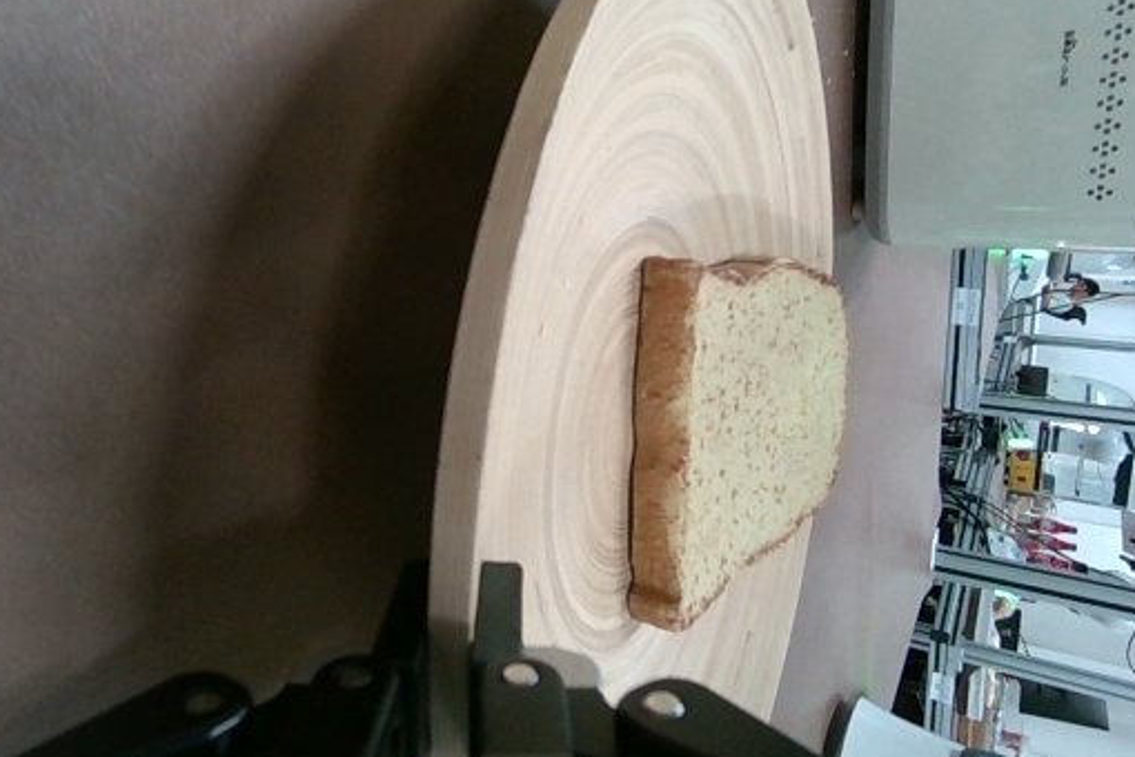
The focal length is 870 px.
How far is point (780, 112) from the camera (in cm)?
30.7
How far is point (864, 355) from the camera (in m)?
0.69
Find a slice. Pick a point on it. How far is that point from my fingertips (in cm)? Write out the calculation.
Where the fingertips would meet: pixel (458, 645), depth ≈ 16.4 cm
Slice: pixel (739, 375), depth ≈ 28.4 cm
Forward = object depth - fingertip depth = 28.4 - 16.4 = 12.0 cm
Right of the fingertips ≈ 8.5 cm
Down from the fingertips ≈ -4.4 cm
Total distance = sqrt(forward^2 + right^2 + down^2) = sqrt(12.0^2 + 8.5^2 + (-4.4)^2) = 15.3 cm
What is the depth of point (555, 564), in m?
0.23
